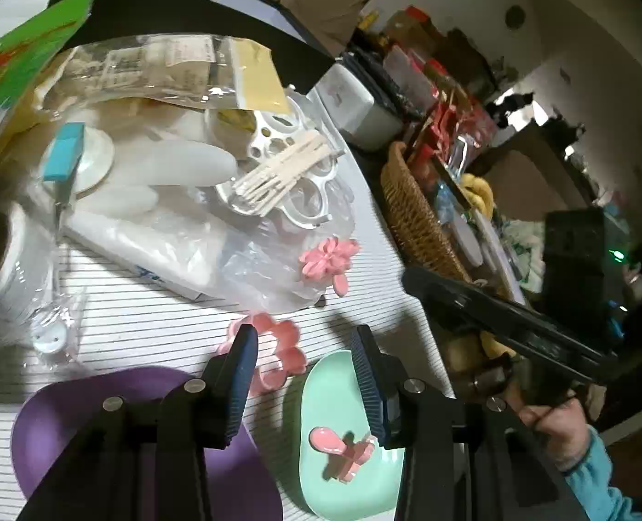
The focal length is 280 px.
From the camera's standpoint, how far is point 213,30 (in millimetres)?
187

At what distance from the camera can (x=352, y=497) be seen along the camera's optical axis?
163mm

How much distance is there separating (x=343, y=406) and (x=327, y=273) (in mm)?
107

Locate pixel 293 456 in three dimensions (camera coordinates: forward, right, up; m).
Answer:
(0.154, -0.016, -0.129)

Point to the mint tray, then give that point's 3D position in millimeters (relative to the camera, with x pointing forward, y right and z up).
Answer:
[342, 430], at (190, 18, -130)

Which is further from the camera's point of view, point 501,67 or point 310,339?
point 501,67

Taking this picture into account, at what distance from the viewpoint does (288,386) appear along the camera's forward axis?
7.18 inches

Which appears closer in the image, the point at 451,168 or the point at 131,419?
the point at 131,419

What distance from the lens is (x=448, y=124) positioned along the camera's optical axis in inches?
16.75

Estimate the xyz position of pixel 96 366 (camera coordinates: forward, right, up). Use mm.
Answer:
(108, -118, -57)

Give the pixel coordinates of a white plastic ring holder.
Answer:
(301, 202)

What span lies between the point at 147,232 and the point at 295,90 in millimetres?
258

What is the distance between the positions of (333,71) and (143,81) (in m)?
0.416

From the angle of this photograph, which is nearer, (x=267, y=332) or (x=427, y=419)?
(x=427, y=419)

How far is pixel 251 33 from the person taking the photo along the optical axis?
20.6 cm

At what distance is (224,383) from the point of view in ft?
0.265

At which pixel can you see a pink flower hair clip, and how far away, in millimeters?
(280,354), 190 millimeters

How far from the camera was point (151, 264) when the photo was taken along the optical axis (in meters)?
0.134

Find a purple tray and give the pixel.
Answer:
(75,418)

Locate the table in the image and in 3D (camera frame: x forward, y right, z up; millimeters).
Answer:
[158,317], at (147, -96, -34)

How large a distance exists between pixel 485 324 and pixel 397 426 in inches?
3.63

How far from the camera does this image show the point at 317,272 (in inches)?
7.77
